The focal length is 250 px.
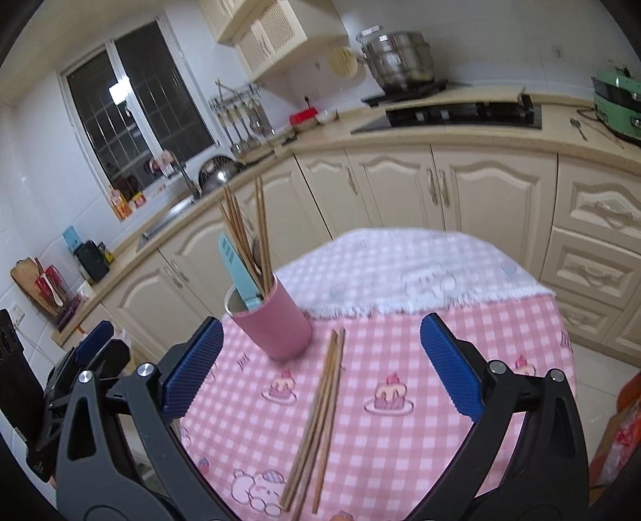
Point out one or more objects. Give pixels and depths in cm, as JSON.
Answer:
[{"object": "loose chopsticks", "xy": [320, 412], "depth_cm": 24.0}, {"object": "small round table", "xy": [501, 281], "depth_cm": 27.6}, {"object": "cup", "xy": [277, 320], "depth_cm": 29.4}]

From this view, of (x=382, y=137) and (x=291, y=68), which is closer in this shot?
(x=382, y=137)

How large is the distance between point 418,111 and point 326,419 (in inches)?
35.41

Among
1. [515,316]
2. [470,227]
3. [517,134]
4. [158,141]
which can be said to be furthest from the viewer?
[158,141]

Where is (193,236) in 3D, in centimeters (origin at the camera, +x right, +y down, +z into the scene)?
(-61.4, -5.0, 106.3)

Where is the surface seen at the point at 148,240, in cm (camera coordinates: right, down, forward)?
(-90.1, -3.2, 105.1)

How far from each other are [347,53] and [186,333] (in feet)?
6.022

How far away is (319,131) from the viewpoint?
4.459ft

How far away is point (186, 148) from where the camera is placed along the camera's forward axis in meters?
1.468

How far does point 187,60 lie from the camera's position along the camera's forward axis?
3.857ft

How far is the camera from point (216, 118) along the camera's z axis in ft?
4.830

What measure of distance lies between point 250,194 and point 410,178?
2.541 ft

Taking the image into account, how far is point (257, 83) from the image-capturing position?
60.49 inches

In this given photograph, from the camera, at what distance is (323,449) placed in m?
0.203

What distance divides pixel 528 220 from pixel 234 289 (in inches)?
30.30

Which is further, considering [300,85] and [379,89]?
[300,85]

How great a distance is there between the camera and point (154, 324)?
100.5 centimetres

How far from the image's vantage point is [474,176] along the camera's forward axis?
619 millimetres
